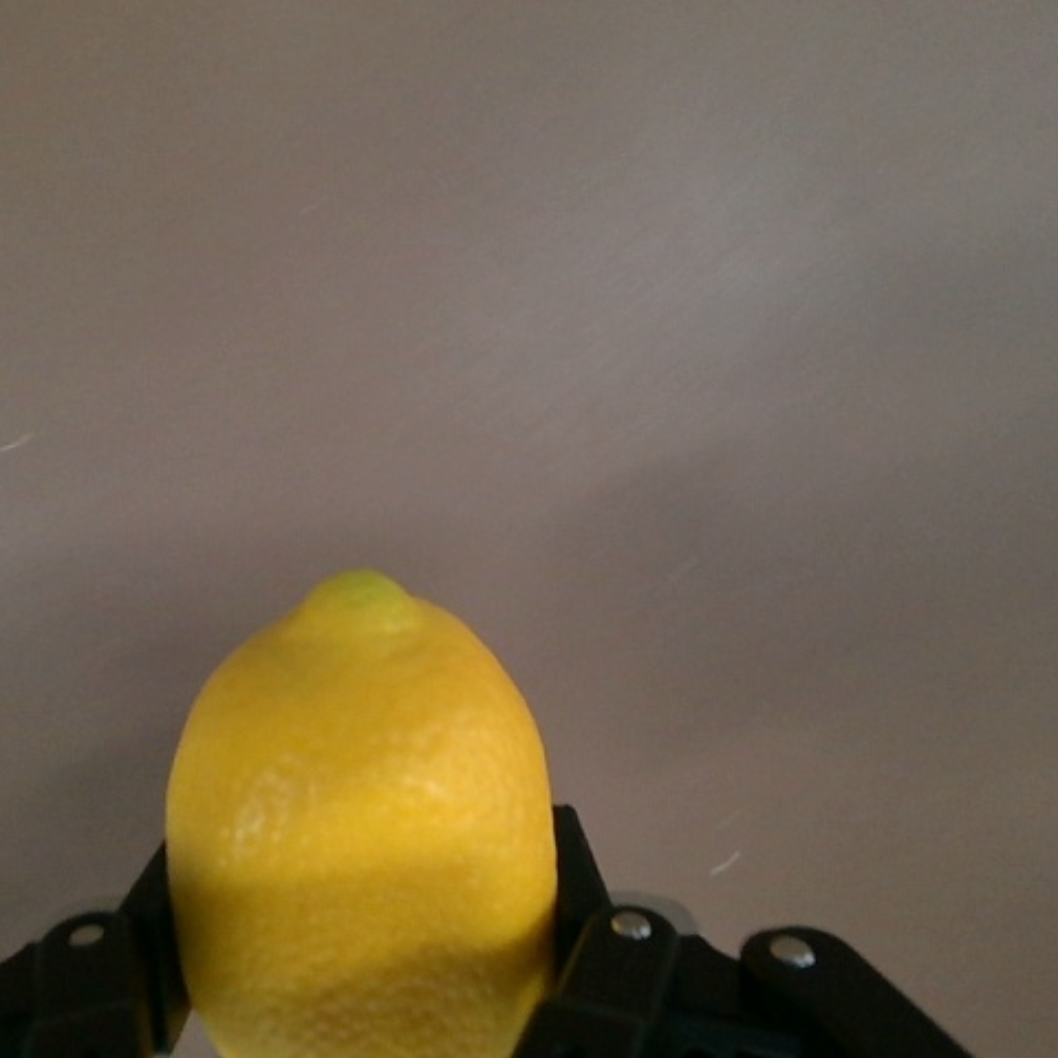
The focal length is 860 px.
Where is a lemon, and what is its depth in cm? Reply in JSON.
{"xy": [358, 803], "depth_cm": 10.9}
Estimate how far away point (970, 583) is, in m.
0.28
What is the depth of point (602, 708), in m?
0.28
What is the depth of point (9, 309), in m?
0.26
